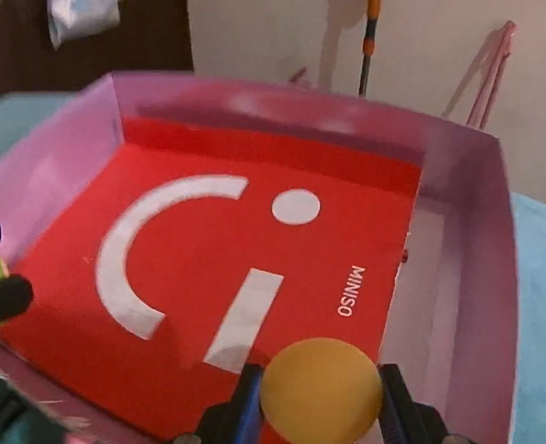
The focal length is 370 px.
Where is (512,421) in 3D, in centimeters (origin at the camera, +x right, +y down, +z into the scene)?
(7.5, 6.1, 8.5)

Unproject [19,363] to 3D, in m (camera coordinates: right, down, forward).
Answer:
(-0.154, 0.074, 0.170)

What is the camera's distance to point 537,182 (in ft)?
3.50

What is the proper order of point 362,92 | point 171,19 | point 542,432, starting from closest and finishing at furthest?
1. point 542,432
2. point 362,92
3. point 171,19

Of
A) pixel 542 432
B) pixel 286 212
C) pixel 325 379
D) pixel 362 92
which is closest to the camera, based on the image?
pixel 325 379

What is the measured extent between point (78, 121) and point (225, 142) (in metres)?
0.13

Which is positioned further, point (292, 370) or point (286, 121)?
point (286, 121)

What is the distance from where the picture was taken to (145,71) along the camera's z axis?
45.45 inches

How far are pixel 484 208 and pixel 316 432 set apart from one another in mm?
169

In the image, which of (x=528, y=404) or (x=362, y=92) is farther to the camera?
(x=362, y=92)

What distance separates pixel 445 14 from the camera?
2.870ft

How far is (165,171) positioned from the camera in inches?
11.40

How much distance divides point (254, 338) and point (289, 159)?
13.8cm

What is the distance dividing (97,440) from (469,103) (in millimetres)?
1238

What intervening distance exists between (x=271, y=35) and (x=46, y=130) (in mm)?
1101

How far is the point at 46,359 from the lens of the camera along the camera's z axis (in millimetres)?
177

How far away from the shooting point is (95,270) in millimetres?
225

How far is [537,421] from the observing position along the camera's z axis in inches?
5.47

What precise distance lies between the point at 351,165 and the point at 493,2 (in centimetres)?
96.7

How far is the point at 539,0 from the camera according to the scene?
2.288ft

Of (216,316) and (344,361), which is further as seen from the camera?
(216,316)

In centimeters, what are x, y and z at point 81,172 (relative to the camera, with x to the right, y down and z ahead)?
(-16.5, -4.8, 28.8)

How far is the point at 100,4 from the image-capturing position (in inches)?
28.80
